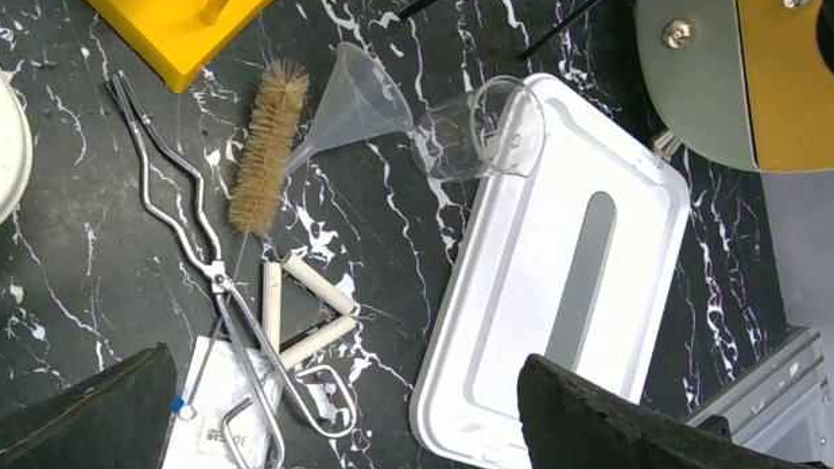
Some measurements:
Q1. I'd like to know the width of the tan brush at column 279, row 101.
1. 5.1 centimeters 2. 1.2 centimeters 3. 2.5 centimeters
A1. 3. 2.5 centimeters

